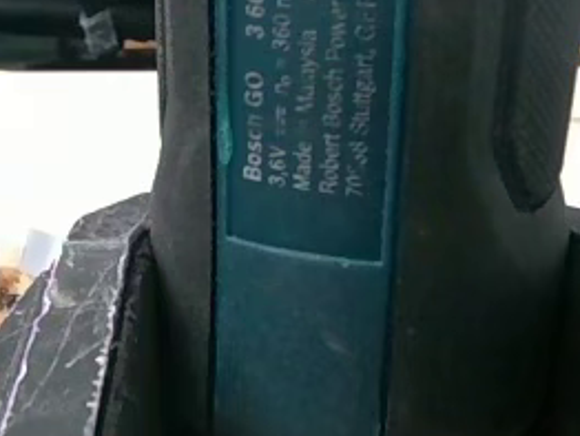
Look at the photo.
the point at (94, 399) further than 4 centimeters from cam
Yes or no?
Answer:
Yes
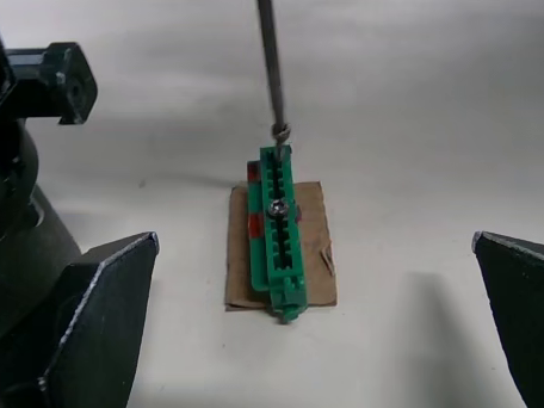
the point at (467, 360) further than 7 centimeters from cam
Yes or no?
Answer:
Yes
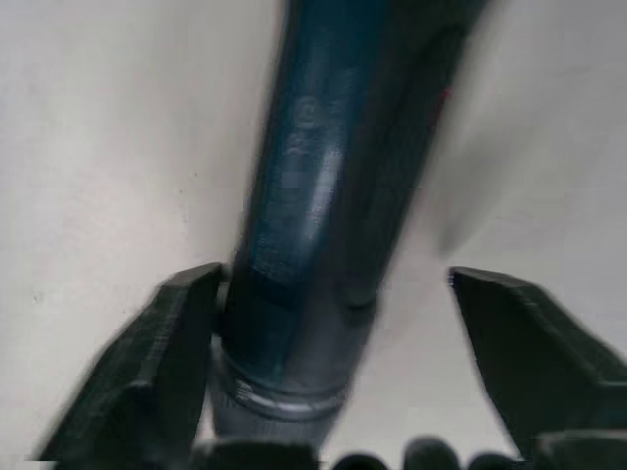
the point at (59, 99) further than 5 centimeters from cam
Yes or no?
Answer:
Yes
